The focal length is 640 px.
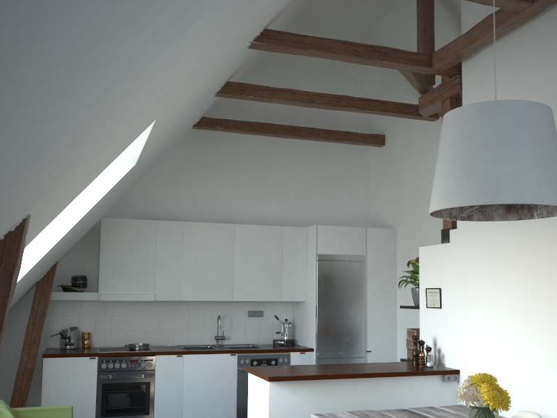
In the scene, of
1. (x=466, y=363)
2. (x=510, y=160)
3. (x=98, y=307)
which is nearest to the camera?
(x=510, y=160)

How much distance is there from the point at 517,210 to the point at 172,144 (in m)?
4.59

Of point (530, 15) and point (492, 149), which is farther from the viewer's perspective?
point (530, 15)

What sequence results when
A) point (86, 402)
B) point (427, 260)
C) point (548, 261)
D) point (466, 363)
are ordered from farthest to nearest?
point (86, 402) > point (427, 260) > point (466, 363) > point (548, 261)

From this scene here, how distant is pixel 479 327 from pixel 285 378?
162 centimetres

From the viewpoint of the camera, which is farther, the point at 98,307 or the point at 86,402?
the point at 98,307

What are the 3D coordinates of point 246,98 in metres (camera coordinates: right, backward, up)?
(-0.32, -6.45, 1.11)

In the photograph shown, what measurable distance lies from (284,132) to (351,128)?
1.22 meters

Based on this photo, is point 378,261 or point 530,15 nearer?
point 530,15

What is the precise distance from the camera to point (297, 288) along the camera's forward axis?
766 cm

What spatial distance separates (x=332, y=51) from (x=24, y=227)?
323 centimetres

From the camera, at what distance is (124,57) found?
6.33ft

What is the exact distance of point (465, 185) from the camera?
296 centimetres

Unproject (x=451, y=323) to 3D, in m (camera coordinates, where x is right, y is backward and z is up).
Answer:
(1.50, -5.41, -0.99)

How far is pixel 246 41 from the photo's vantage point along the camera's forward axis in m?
4.77

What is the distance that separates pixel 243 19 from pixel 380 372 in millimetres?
2969

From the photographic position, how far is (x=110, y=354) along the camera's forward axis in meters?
6.66

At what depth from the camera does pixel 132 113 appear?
2940 millimetres

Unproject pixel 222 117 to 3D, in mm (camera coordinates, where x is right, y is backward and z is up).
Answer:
(-703, -8131, 1148)

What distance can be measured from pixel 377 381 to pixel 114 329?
11.7 feet

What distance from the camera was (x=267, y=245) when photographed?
7607 mm

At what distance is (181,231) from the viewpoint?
733 cm

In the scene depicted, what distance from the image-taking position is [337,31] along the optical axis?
310 inches
